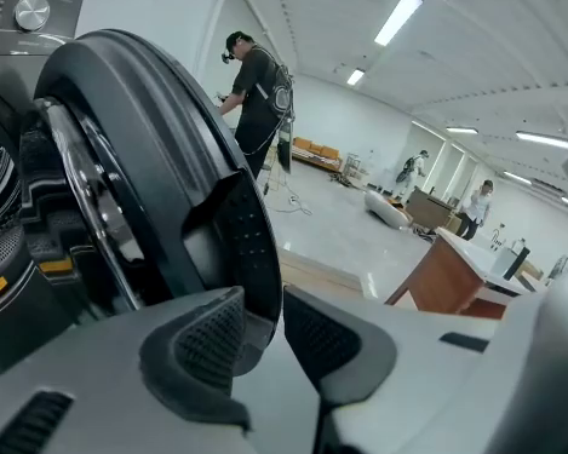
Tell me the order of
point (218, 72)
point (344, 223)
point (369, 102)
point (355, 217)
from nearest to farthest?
point (218, 72) < point (344, 223) < point (355, 217) < point (369, 102)

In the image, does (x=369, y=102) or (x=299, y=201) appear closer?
(x=299, y=201)

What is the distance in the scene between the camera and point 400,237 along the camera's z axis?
2.85m

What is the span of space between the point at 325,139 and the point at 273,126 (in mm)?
4472

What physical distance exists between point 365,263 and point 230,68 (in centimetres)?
293.5

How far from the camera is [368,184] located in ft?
17.87

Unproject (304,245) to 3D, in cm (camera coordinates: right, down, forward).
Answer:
(19.4, 17.3, 173.7)

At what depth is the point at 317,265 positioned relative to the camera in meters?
1.39

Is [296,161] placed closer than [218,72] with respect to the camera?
No

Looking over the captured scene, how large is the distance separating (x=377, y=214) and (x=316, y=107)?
3579mm

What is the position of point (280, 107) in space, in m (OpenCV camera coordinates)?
(-0.009, -0.869, 1.153)

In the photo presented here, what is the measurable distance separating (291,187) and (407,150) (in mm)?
4325

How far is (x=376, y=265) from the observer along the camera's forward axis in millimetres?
1885

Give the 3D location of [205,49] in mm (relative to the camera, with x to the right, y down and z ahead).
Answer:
(-694, -1634, 1102)

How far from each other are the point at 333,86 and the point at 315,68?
0.75 meters

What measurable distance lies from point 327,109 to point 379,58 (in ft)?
7.83

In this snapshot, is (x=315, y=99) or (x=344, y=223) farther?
(x=315, y=99)

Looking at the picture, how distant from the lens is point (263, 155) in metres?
1.37

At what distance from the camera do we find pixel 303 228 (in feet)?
6.58

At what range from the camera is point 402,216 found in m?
3.06

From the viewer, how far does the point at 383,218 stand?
319.2 cm

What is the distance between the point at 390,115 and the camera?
173.16 inches

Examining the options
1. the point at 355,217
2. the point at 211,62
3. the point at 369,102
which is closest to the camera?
the point at 211,62
